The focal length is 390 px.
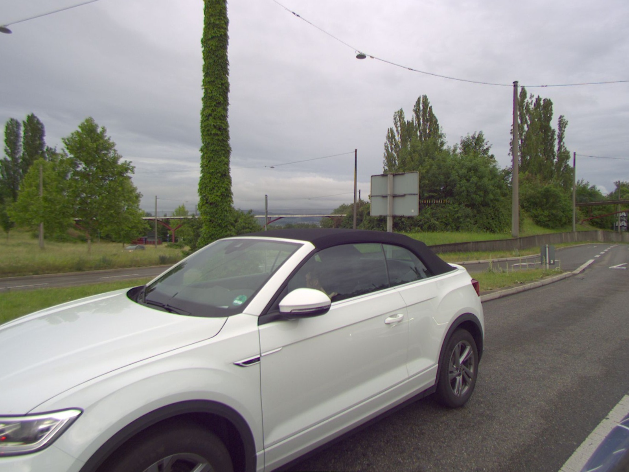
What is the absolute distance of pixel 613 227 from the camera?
69918 mm

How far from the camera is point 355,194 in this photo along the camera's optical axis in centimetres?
4269

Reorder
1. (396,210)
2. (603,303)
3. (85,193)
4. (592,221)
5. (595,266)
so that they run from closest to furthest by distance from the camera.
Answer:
(603,303), (396,210), (595,266), (85,193), (592,221)

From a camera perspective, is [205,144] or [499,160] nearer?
[205,144]

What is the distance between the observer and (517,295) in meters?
9.69

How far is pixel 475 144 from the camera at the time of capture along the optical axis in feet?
121

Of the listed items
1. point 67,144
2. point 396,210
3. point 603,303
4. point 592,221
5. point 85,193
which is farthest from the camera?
point 592,221

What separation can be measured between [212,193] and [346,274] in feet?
36.2

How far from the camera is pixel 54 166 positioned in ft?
91.3

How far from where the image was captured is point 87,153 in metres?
28.9

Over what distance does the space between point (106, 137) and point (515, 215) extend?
31999 mm

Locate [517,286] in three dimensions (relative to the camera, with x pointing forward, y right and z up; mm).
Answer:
(10249, 5328, -1267)

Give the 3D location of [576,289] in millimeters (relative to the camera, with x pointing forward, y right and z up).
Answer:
(10653, 7177, -1408)

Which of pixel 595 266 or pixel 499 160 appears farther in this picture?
pixel 499 160

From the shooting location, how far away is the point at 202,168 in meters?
14.3

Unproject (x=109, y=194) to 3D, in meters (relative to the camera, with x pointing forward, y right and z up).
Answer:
(29.51, -15.49, 3.05)

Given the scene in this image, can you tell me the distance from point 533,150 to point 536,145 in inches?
116

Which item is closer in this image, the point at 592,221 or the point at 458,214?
the point at 458,214

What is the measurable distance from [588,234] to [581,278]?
53020 millimetres

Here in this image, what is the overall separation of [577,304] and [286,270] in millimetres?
7390

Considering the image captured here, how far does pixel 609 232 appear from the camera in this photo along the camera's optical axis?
67.3 metres

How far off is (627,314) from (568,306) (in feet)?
3.29

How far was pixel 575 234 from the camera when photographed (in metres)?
49.6
